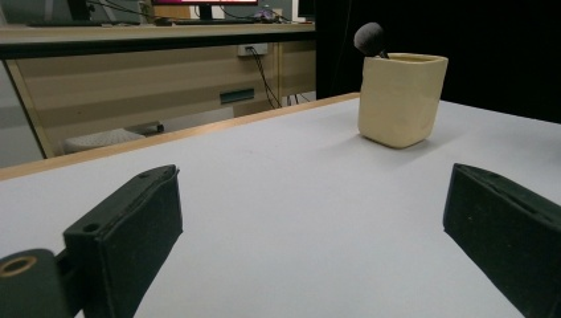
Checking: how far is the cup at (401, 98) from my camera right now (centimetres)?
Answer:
34.2
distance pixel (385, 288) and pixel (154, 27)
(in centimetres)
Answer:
137.0
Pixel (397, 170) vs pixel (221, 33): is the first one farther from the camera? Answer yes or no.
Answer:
no
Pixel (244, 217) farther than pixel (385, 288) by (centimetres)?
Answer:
6.7
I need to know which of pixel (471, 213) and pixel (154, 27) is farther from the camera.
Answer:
pixel (154, 27)
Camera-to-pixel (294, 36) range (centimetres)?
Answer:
132.8
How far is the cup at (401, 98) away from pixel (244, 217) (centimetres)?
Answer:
23.4
